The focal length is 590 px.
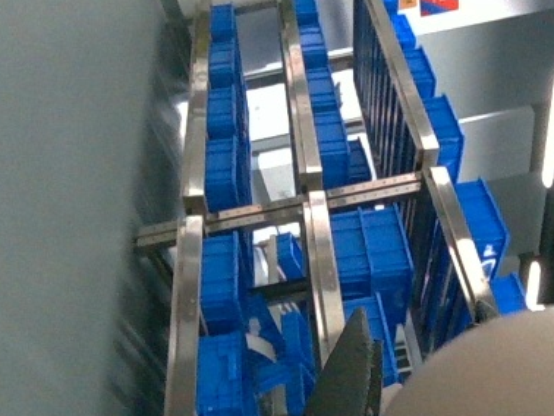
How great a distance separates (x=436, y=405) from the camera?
78mm

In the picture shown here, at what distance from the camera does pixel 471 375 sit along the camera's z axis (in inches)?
3.13

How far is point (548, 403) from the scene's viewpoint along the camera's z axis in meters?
0.071

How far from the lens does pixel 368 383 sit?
96 millimetres

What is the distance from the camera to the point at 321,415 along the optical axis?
0.281 ft
